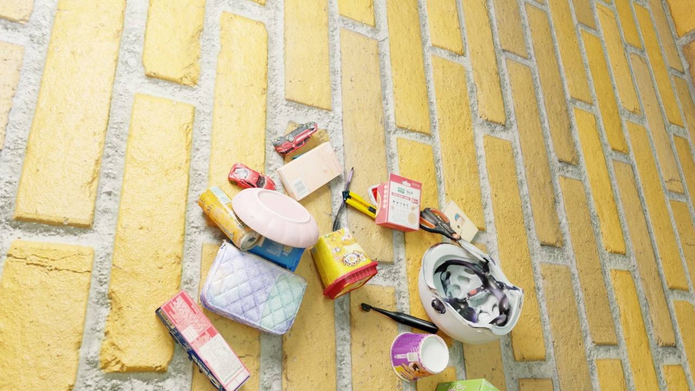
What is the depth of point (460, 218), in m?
1.355
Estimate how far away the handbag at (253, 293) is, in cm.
99.5
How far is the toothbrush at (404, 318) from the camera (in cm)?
117.4
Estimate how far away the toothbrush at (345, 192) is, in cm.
121.6
